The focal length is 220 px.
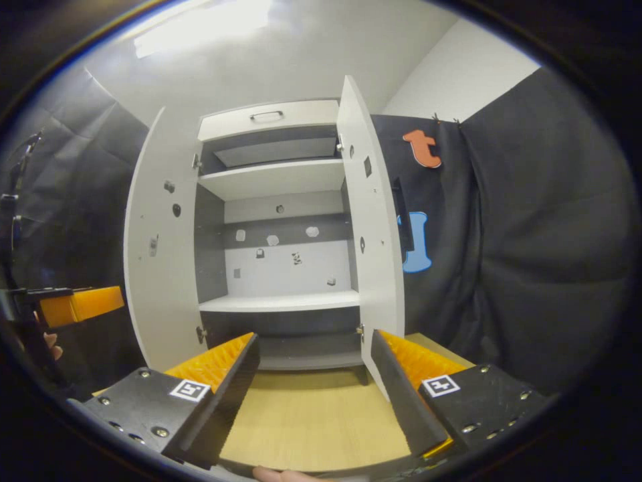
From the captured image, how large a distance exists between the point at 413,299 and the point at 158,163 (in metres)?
1.11

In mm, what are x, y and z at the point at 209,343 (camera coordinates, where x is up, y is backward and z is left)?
(-349, -509, 332)

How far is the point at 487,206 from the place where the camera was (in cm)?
82.5

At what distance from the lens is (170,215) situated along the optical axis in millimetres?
424

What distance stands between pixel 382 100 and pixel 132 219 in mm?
2409

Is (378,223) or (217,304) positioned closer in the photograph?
(378,223)

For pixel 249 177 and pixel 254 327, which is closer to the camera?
pixel 249 177

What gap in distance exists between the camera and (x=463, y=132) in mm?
882

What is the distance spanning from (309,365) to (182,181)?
2.363 ft

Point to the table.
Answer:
(311, 421)

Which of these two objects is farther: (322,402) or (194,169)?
(194,169)

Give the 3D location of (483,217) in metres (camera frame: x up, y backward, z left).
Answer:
(0.140, -0.861, -0.834)

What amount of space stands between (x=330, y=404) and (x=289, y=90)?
2.50 m

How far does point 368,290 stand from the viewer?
0.45 m

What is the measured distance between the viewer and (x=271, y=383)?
0.56 m

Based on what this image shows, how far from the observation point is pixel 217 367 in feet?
0.29

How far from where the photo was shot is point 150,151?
0.32 metres

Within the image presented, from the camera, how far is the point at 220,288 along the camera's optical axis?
720 mm
